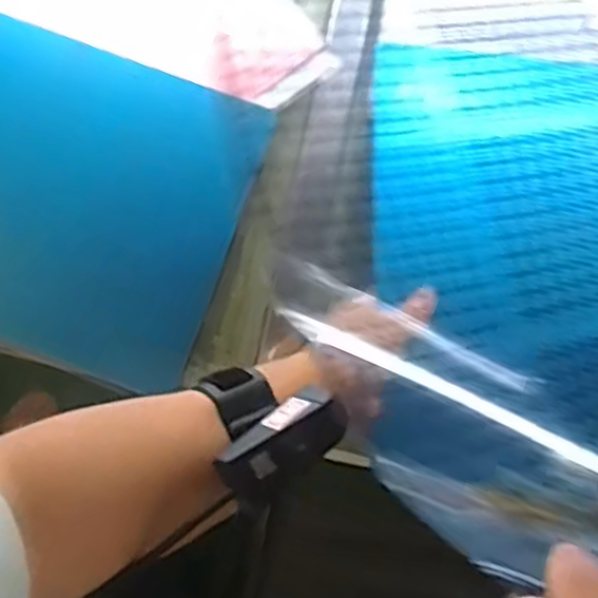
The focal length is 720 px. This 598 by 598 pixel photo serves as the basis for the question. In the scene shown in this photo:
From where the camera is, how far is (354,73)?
1.944 ft

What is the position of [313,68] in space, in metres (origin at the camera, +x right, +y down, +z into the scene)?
(0.012, -0.194, 0.586)

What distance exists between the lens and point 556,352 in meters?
0.383

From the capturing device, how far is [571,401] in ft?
1.247

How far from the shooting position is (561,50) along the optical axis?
635mm

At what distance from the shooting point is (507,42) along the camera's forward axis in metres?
0.639

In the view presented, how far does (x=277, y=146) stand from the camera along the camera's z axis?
22.68 inches

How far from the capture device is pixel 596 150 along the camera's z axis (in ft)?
1.353

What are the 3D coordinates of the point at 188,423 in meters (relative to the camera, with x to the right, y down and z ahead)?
(-0.060, 0.064, 0.388)

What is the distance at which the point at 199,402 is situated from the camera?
1.317ft

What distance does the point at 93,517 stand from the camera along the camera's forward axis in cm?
35.6

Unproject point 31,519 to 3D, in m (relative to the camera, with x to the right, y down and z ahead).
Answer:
(-0.125, 0.100, 0.337)
